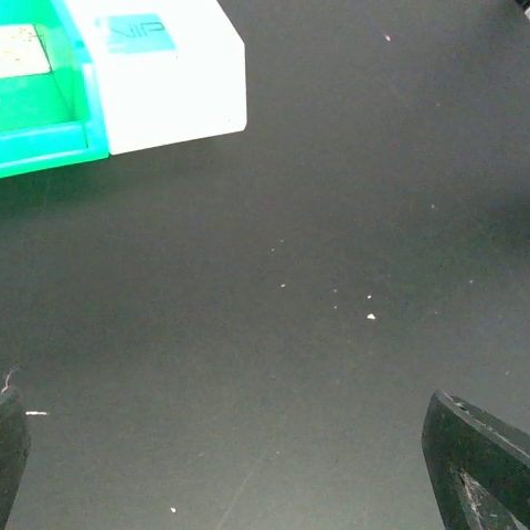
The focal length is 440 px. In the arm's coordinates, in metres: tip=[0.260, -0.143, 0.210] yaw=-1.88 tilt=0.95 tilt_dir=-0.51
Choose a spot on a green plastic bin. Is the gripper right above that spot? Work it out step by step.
Green plastic bin: pixel (50, 110)
Going straight down, the gripper lands at: (139, 464)
Error right in the picture: about -0.102 m
Error up in the picture: about 0.263 m
Picture right, in the arm's axes = (cos(yaw), sin(yaw)) = (cos(-1.88), sin(-1.88)) = (-0.304, -0.953)
Picture up, in the arm's axes = (-sin(yaw), cos(yaw)) = (0.953, -0.304)
Move = error right * picture right + error up * picture up = -0.102 * (-0.304, -0.953) + 0.263 * (0.953, -0.304) = (0.282, 0.017) m
Target = tip + move = (0.260, -0.143) + (0.282, 0.017) = (0.542, -0.126) m
Distance to move = sqrt(0.282^2 + 0.017^2) = 0.283 m
Lined up (within 0.02 m)? 0.283 >= 0.02, so no
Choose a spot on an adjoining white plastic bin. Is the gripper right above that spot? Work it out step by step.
Adjoining white plastic bin: pixel (168, 55)
Going straight down, the gripper lands at: (139, 464)
Error right in the picture: about -0.012 m, after correcting for the viewing angle (in raw pixels, the point is right of the landing spot)
Error up in the picture: about 0.355 m
Picture right, in the arm's axes = (cos(yaw), sin(yaw)) = (cos(-1.88), sin(-1.88)) = (-0.304, -0.953)
Picture up, in the arm's axes = (-sin(yaw), cos(yaw)) = (0.953, -0.304)
Move = error right * picture right + error up * picture up = -0.012 * (-0.304, -0.953) + 0.355 * (0.953, -0.304) = (0.342, -0.096) m
Target = tip + move = (0.260, -0.143) + (0.342, -0.096) = (0.602, -0.239) m
Distance to move = sqrt(0.342^2 + (-0.096)^2) = 0.355 m
Lined up (within 0.02 m)? 0.355 >= 0.02, so no
